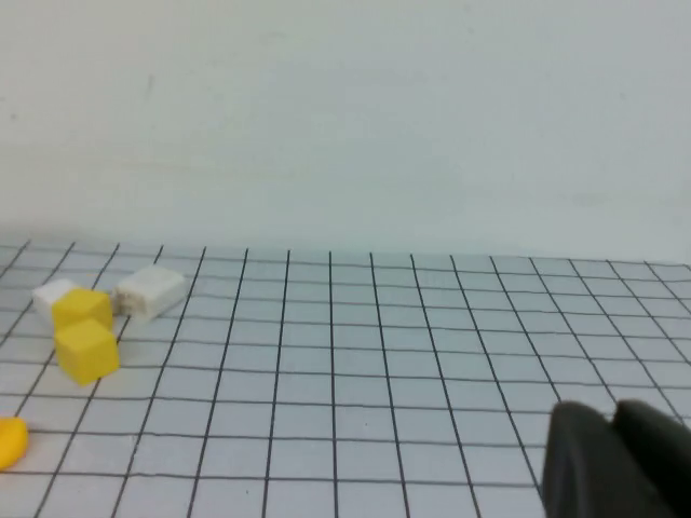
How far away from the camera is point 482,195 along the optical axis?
2.593 ft

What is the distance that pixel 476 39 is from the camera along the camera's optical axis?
69.9 centimetres

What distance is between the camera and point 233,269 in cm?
74.7

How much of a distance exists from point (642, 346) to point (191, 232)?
1.702 feet

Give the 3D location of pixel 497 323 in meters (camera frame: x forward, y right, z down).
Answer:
(0.697, 0.164, 0.053)

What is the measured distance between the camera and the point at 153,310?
64.4 cm

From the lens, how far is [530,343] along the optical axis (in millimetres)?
668

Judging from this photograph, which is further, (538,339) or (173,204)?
(173,204)

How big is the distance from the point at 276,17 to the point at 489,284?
377mm

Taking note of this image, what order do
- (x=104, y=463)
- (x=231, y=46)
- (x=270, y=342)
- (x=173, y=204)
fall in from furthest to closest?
(x=173, y=204)
(x=231, y=46)
(x=270, y=342)
(x=104, y=463)

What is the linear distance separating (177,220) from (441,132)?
1.067 feet

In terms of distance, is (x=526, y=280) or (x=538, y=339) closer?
(x=538, y=339)

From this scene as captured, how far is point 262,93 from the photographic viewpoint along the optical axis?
2.337 ft

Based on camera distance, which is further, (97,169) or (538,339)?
(97,169)

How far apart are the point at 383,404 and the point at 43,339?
1.035ft

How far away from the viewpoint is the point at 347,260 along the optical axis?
790 millimetres

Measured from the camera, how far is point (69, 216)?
76.9 cm

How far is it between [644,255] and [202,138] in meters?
0.57

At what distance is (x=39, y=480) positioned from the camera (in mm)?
461

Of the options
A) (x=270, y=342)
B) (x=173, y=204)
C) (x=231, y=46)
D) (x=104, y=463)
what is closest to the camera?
(x=104, y=463)

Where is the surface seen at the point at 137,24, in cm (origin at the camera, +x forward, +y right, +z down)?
(67.0, -20.8, -25.3)

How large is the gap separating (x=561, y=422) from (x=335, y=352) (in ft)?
1.71

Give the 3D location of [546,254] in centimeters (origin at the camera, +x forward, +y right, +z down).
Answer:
(83.8, 25.9, -2.4)
